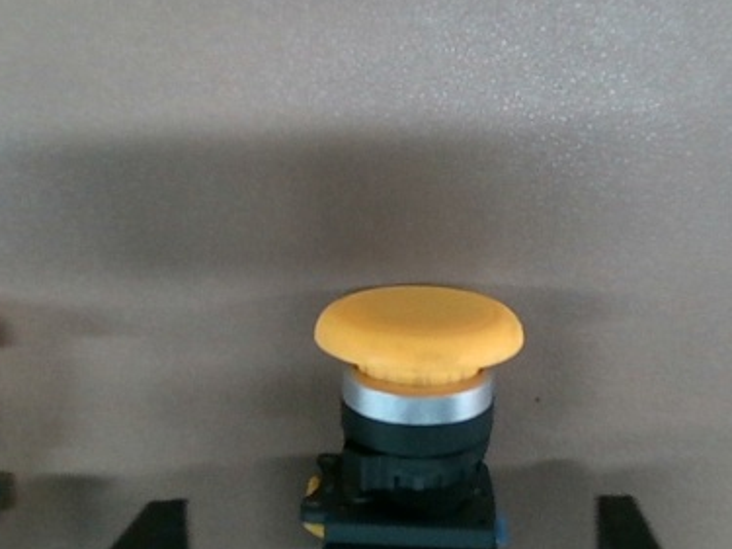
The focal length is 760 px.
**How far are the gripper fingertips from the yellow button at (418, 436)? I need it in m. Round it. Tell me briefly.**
Measured at the fingertips, my distance to the yellow button at (418, 436) is 0.03 m.

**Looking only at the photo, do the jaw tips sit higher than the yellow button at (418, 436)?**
No.

